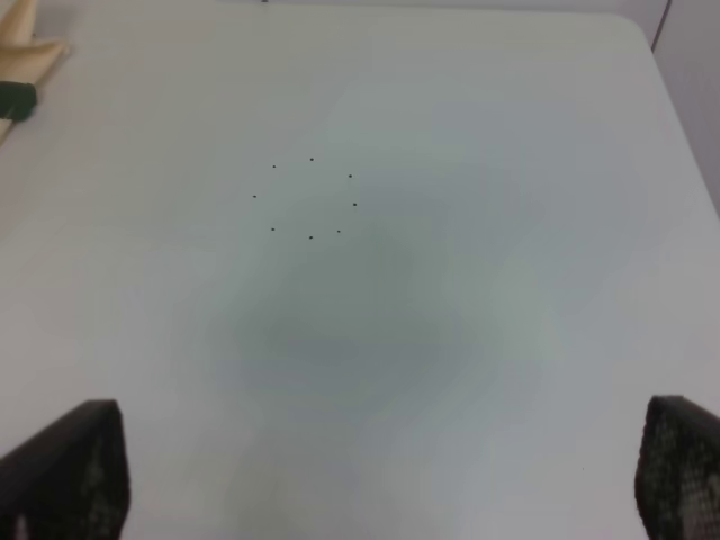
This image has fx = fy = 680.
Question: What's the z-distance of the spot at (117, 272) from the camera? Measure in millimeters. Roughly is fine.
Answer: 470

Question: From where this photo was taken, how far away is the spot at (685, 422)? Measure in millimeters. Roughly is fine.
Answer: 105

Question: Let me check the distance from the spot at (345, 365) to the spot at (33, 243). Measure in millimeters. Roughly is fine.
Answer: 248

Question: How far does the spot at (345, 365) lie from the point of view of this shot? Measure in millimeters. Roughly is fine.
Answer: 418

